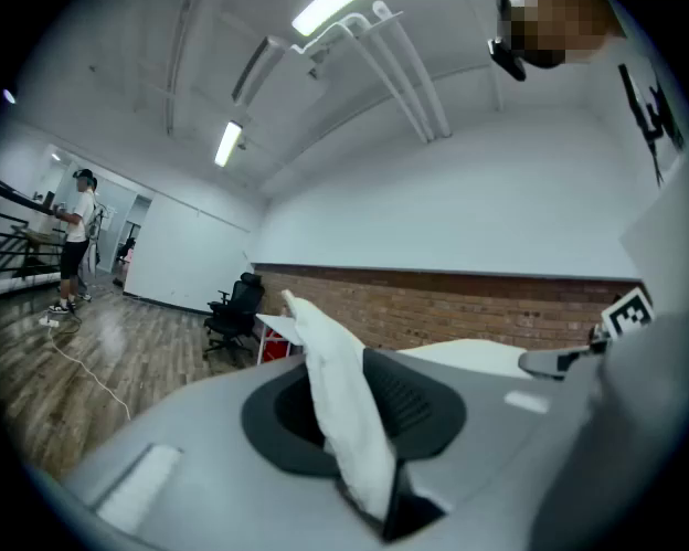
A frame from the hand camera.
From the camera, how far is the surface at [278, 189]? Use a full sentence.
Measured from the camera, the surface at [278, 189] is 346.1 centimeters away.
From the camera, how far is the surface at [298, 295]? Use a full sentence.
Measured from the camera, the surface at [298, 295] is 223.7 centimeters away.
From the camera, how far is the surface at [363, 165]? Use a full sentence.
Measured from the camera, the surface at [363, 165] is 188.8 centimeters away.
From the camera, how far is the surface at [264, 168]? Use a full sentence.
Measured from the camera, the surface at [264, 168] is 284.9 centimeters away.
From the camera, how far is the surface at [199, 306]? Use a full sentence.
Measured from the camera, the surface at [199, 306] is 289.9 centimeters away.
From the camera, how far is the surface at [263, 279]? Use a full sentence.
Measured from the camera, the surface at [263, 279] is 317.4 centimeters away.
